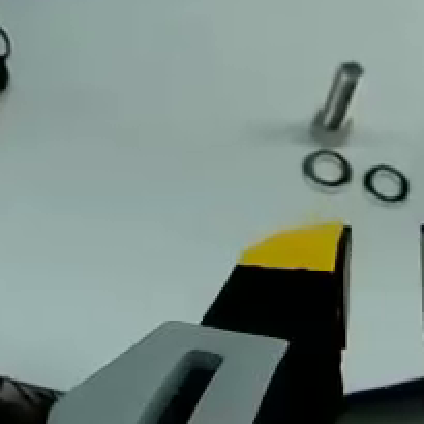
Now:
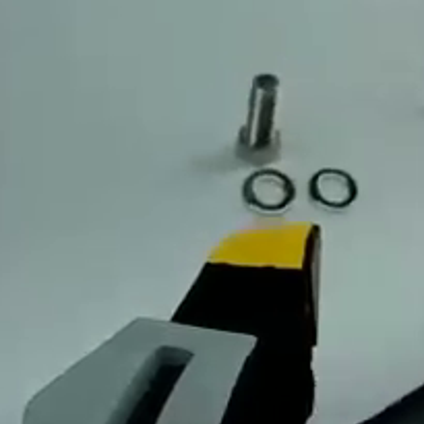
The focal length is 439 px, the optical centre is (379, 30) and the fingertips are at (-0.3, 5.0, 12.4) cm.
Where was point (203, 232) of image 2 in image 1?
[258, 194]
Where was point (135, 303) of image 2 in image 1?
[176, 244]
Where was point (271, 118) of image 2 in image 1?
[347, 106]
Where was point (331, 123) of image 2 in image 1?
[401, 127]
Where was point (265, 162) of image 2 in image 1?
[331, 144]
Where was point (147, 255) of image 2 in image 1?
[200, 194]
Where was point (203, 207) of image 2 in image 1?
[263, 172]
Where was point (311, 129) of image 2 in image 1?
[380, 127]
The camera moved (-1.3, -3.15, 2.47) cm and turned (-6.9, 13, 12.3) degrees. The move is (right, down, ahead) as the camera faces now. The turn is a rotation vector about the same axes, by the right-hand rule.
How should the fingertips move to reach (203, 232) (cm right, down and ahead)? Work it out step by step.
Same point in image 1: (258, 194)
Lens distortion: too large to triangulate
Depth ≈ 23.6 cm
Right of the camera ≈ -10.9 cm
Down from the camera ≈ 12.5 cm
Offset = (right, down, depth) − fingertips = (-10.9, 12.5, 23.6) − (-0.3, 5.0, 12.4) = (-10.6, 7.5, 11.2) cm
Between the fingers? no
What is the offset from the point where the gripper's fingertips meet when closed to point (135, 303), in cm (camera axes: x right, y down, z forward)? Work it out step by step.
Same point in image 1: (176, 244)
Lens distortion: too large to triangulate
Depth ≈ 18.4 cm
Right of the camera ≈ -13.8 cm
Down from the camera ≈ 15.4 cm
Offset = (right, down, depth) − fingertips = (-13.8, 15.4, 18.4) − (-0.3, 5.0, 12.4) = (-13.5, 10.4, 6.0) cm
Between the fingers? no
